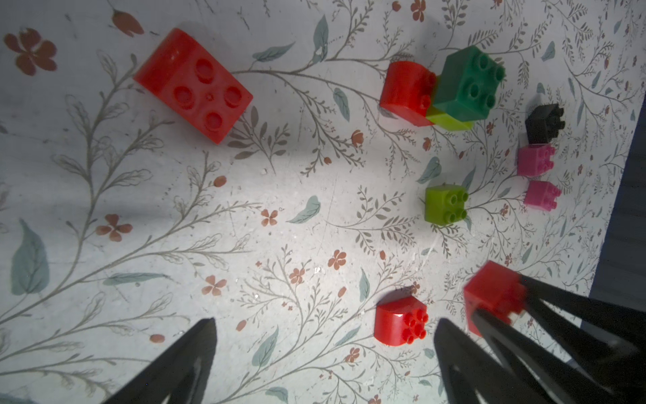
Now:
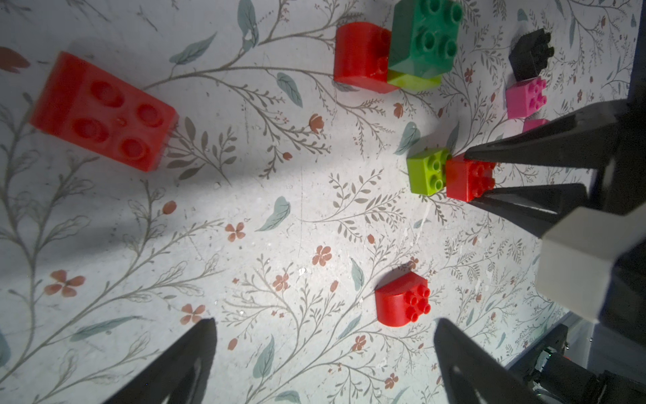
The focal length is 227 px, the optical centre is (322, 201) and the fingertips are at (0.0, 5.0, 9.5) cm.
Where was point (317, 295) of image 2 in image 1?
[325, 297]
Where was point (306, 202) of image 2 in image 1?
[334, 206]
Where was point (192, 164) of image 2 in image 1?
[248, 148]
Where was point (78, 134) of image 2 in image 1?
[175, 97]
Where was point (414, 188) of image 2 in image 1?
[427, 217]
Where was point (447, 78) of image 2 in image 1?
[473, 126]
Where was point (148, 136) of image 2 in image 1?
[227, 114]
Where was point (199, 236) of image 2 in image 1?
[238, 213]
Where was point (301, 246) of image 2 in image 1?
[321, 246]
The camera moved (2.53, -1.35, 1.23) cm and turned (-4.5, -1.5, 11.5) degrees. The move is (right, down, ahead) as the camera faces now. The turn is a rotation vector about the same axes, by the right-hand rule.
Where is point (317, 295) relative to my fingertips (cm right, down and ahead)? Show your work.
Same point in image 1: (325, 297)
Lens distortion: small
With the camera's turn undone = (325, 297) rotated by (4.5, 1.5, -11.5) degrees = (348, 274)
Disparity in x = 348 - 317 = 31 px
Pixels from centre = 348 - 322 = 26 px
Depth = (focal length · move right - pixels from centre · move ahead) / disparity = (227 · 2.53 - 26 · 1.23) / 31 = (574.31 - 31.98) / 31 = 542.33 / 31 = 17.5 cm
Right of the camera ≈ -0.3 cm
Down from the camera ≈ 6.8 cm
Offset = (right, down, depth) - fingertips = (-0.3, 6.8, 17.5) - (0.0, 5.0, 9.5) = (-0.3, 1.8, 8.0) cm
Between the fingers? no
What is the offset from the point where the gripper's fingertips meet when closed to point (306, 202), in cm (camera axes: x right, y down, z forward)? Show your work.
Same point in image 1: (334, 206)
Lens distortion: small
With the camera's turn undone = (334, 206) rotated by (4.5, 1.5, -11.5) degrees = (339, 185)
Disparity in x = 339 - 306 = 33 px
Pixels from centre = 339 - 322 = 17 px
Depth = (focal length · move right - pixels from centre · move ahead) / disparity = (227 · 2.53 - 17 · 1.23) / 33 = (574.31 - 20.91) / 33 = 553.4 / 33 = 16.8 cm
Right of the camera = (x - centre x) · depth / focal length = (306 - 322) · 16.8 / 227 = -1.2 cm
Down from the camera = (y - centre y) · depth / focal length = (202 - 201) · 16.8 / 227 = 0.1 cm
Offset = (right, down, depth) - fingertips = (-1.2, 0.1, 16.8) - (0.0, 5.0, 9.5) = (-1.2, -4.9, 7.3) cm
Between the fingers? no
